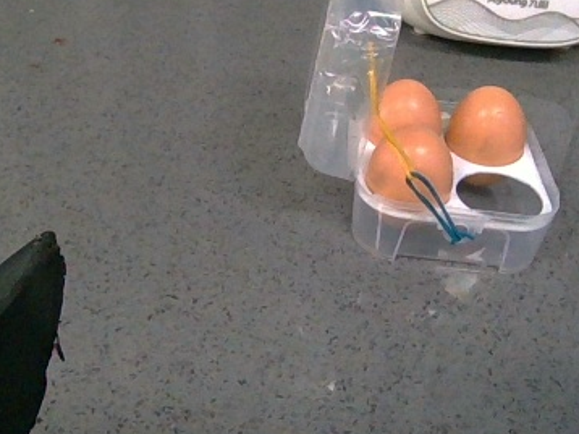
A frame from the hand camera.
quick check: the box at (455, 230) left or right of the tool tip right
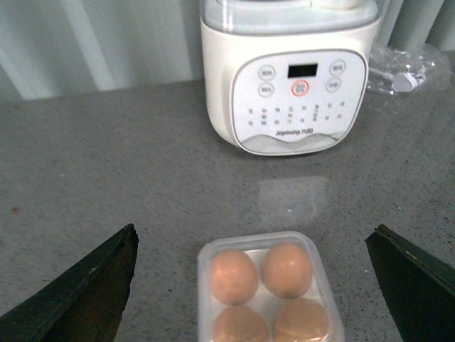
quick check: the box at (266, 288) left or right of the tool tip right
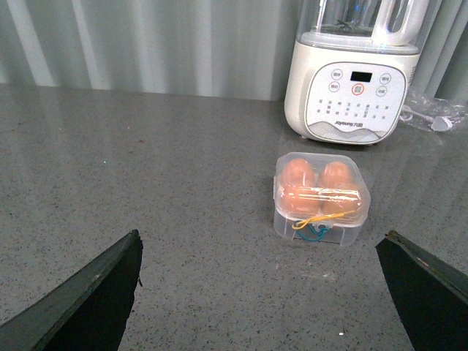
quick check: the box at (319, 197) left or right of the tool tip right
